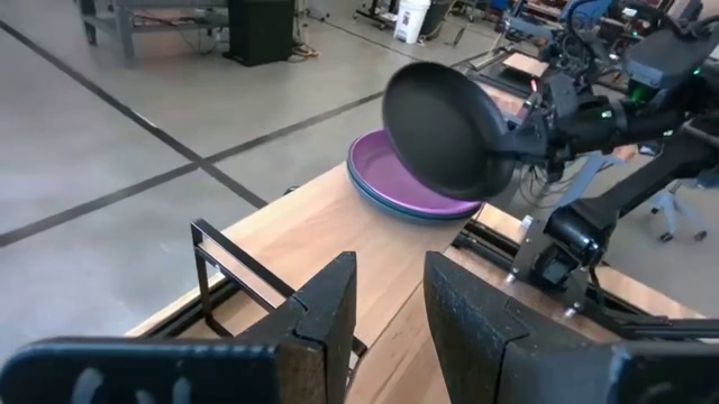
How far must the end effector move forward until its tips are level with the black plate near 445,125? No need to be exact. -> Looks like 40 cm.
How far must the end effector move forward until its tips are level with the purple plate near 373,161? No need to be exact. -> Looks like 42 cm.
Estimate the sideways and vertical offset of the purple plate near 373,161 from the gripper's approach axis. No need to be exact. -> Move the gripper 1 cm to the right and 6 cm down.
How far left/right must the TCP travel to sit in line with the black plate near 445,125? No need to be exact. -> My estimate is 10 cm to the right.
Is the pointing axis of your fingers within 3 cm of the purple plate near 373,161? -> No.
